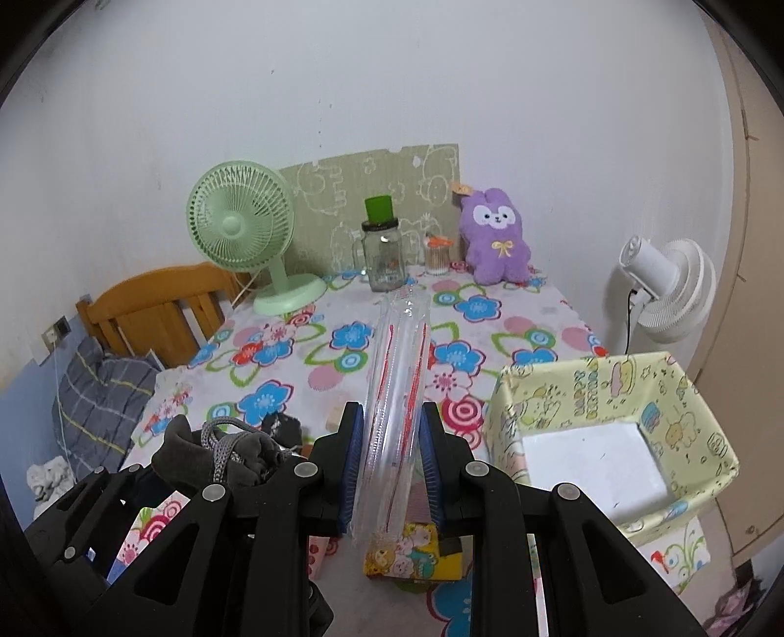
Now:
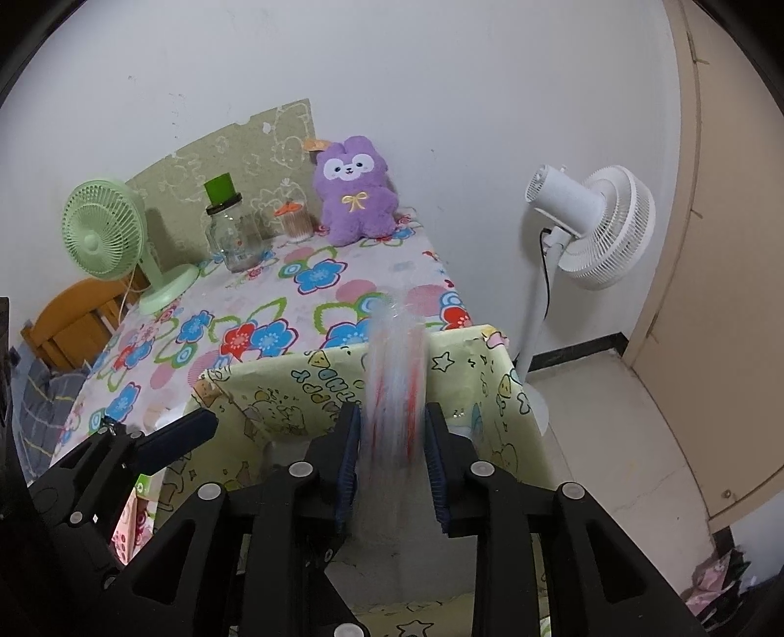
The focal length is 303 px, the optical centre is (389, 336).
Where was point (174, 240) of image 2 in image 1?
[296, 248]
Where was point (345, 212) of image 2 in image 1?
[495, 256]
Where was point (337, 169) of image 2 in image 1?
[486, 216]
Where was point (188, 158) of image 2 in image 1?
[331, 170]
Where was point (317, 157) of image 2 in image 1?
[462, 200]
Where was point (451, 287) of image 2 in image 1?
[590, 331]
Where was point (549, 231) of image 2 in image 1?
[635, 292]
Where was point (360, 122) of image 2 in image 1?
[499, 176]
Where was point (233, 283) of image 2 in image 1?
[382, 301]
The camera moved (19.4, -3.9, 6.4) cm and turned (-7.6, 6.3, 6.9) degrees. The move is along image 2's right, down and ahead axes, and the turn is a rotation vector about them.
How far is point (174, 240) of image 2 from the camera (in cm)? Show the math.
In image 1: (296, 248)
Lens distortion: too large to triangulate
Depth: about 57.8 cm
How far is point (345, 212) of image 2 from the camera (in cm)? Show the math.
In image 1: (495, 256)
Lens distortion: too large to triangulate
Depth: about 47.7 cm
